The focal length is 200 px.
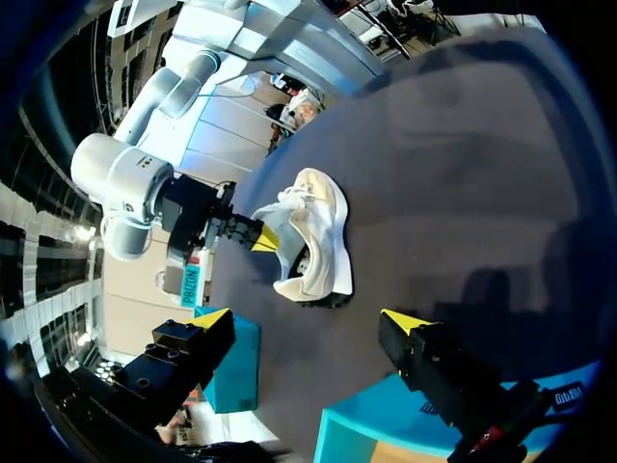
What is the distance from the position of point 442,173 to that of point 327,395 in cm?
43.4

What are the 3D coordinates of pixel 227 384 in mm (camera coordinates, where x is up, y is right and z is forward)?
(-414, -224, 428)

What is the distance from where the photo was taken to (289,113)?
2331 mm

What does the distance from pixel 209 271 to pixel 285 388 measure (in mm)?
1676

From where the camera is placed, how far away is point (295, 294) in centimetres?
30.1

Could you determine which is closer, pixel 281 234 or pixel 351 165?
pixel 281 234

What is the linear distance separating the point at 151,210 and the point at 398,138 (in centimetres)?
42.0

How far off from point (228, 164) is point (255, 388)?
7.894 feet

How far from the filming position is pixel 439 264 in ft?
0.75

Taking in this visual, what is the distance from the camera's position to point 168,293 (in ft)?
5.15

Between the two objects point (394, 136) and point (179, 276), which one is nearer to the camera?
point (394, 136)

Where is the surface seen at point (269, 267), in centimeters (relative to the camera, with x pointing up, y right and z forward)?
(-8.8, -10.6, 56.8)

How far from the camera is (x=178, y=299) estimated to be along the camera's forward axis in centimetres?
160.4

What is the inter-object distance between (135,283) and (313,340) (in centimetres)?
243.7

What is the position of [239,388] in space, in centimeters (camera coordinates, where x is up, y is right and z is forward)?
(-44.0, -19.5, 44.8)

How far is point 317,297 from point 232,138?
2.71 meters

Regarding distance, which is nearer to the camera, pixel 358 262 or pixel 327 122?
pixel 358 262

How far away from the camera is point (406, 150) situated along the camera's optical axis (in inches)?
11.89

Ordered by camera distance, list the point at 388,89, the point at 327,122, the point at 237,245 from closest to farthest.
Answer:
the point at 388,89, the point at 327,122, the point at 237,245

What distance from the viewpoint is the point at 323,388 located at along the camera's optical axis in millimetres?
314

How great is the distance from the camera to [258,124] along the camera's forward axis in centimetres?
261.9

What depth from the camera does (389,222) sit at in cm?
30.6

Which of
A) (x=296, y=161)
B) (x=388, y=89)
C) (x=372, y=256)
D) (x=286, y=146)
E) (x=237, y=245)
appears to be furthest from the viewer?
(x=237, y=245)
